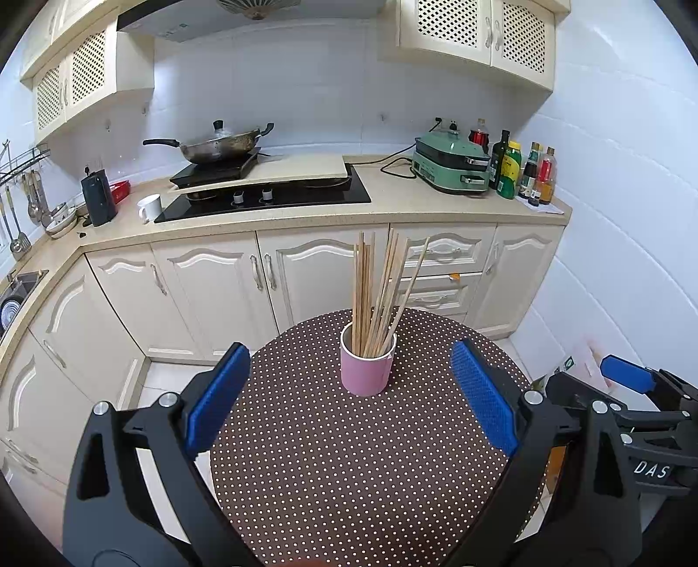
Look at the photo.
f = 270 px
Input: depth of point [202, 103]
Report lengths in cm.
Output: 91.9
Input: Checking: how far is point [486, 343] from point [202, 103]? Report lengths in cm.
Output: 138.6
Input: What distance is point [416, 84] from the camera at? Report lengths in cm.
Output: 99.4
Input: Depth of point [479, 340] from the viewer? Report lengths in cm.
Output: 48.8
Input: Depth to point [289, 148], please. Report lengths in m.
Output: 1.125
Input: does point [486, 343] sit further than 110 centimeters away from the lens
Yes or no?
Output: no
